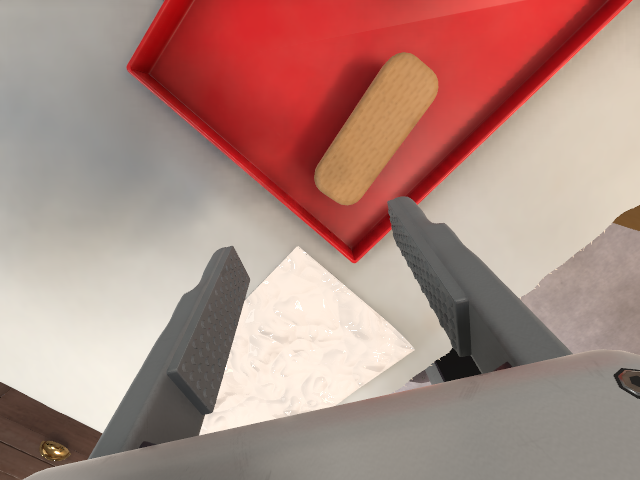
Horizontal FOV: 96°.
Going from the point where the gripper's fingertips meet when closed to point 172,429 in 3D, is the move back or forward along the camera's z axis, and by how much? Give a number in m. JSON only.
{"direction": "back", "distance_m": 0.069}

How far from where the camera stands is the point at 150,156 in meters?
0.22

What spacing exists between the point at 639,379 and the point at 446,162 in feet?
0.65

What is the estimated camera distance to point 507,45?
7.48 inches

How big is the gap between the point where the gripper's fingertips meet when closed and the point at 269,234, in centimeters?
10.2

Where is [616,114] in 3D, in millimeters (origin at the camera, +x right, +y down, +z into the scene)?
(214, -91, 208)

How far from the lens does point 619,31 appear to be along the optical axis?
0.19 meters

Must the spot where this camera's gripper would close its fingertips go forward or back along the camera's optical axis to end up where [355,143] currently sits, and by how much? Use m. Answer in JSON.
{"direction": "forward", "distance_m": 0.032}

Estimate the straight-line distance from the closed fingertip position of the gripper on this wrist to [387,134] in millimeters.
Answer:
83

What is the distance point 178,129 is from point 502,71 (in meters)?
0.23

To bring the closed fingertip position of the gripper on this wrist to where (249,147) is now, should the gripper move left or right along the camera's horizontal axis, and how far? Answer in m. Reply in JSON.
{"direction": "left", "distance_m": 0.049}

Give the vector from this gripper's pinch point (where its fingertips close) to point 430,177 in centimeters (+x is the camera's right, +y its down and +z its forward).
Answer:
(8.6, -4.6, 7.0)

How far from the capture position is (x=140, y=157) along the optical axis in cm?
21.9

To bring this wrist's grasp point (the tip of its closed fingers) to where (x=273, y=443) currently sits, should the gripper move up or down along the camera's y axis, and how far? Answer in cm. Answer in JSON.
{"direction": "down", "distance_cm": 3.1}

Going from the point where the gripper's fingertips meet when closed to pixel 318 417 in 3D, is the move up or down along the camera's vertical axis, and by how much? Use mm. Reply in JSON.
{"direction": "down", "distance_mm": 29}

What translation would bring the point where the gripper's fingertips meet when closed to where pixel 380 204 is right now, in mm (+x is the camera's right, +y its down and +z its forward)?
(51, -27, 82)

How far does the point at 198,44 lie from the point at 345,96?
102mm

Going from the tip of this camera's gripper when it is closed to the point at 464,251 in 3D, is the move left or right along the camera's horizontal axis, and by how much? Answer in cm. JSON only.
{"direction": "right", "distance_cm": 4.6}

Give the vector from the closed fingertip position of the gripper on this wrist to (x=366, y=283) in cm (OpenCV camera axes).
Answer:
(4.4, 4.0, 11.1)

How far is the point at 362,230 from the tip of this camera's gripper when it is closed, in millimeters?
98
